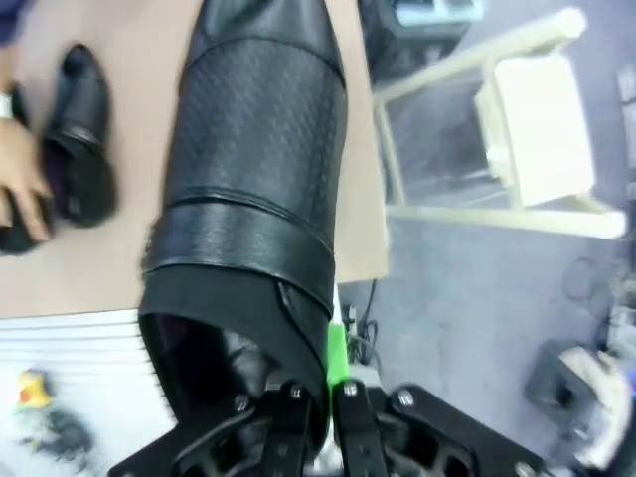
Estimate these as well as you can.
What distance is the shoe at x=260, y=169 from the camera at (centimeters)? approximately 10.9 cm
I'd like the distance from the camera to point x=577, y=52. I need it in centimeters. approximately 118.2 cm
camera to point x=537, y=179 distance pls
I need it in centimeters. approximately 66.1 cm
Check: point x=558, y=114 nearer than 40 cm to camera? no
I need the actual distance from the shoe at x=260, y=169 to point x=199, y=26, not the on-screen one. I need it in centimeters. approximately 7.9 cm
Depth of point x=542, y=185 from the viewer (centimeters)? approximately 66.3 cm
